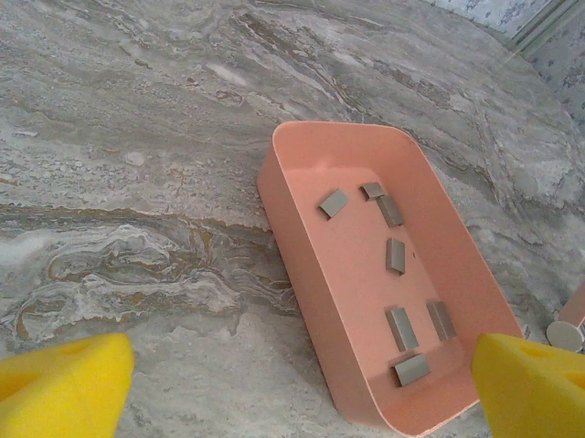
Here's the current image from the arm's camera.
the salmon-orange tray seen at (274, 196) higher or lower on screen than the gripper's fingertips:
higher
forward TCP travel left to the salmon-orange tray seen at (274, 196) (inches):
5.0
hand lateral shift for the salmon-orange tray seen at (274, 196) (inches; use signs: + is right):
-0.6
